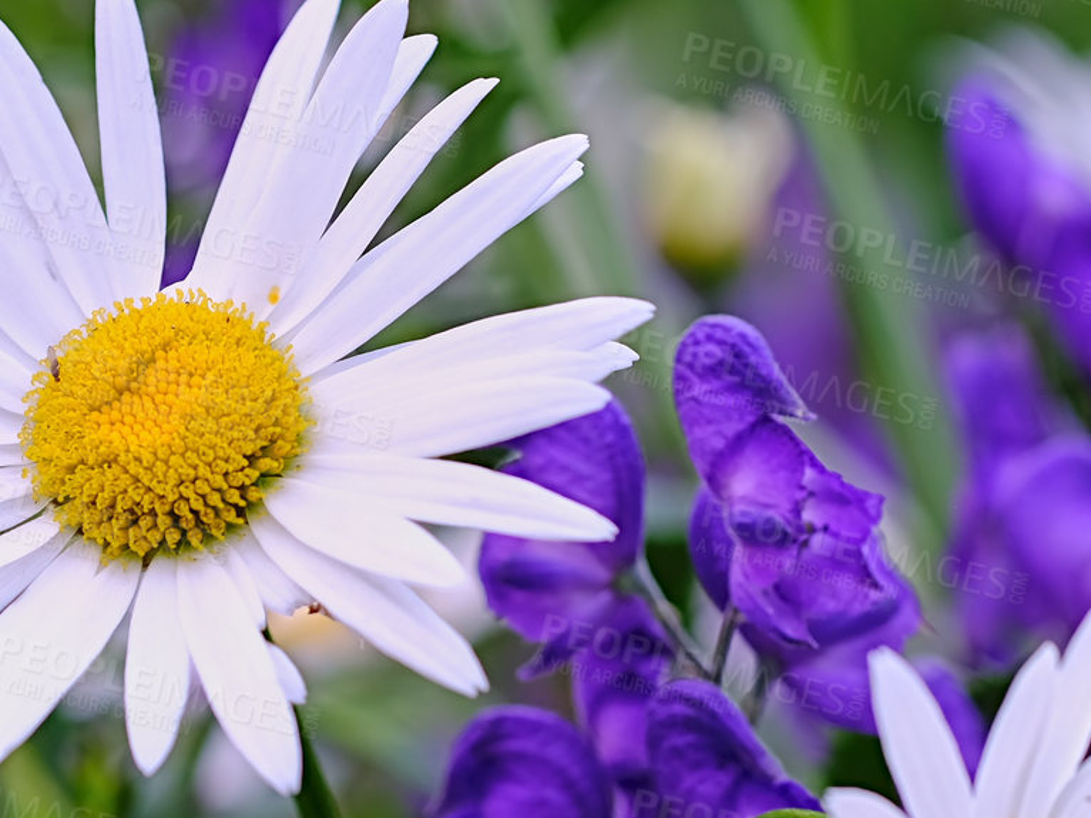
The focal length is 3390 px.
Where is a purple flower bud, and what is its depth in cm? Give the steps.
Location: (785, 527)
Opposite edges: (697, 322), (862, 730)
Size in the image = sqrt((862 - 697)**2 + (730 - 322)**2) = 440 px
True size ~ 3.5 cm
Distance from the camera = focal length * true size / size in the image = 3390 * 3.5 / 440 = 27.0 cm
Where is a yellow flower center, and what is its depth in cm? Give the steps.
Location: (161, 423)
Opposite edges: (34, 489), (289, 356)
Size in the image = sqrt((289 - 34)**2 + (489 - 356)**2) = 288 px
True size ~ 2.3 cm
Distance from the camera = focal length * true size / size in the image = 3390 * 2.3 / 288 = 27.1 cm
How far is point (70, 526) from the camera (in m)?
0.266
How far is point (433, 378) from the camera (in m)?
0.258
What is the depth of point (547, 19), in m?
0.388
